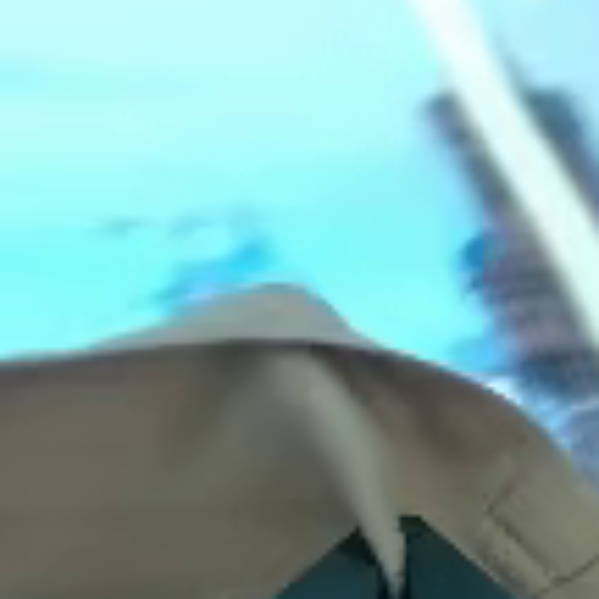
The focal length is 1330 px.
What's the range from the camera to point 174,85 in millimetres? -> 581mm
In the actual world, point 463,169 is how far from point 457,235 in millimetres? -> 40mm
distance point 568,180 and point 341,102
In millimetres, please. -> 110mm
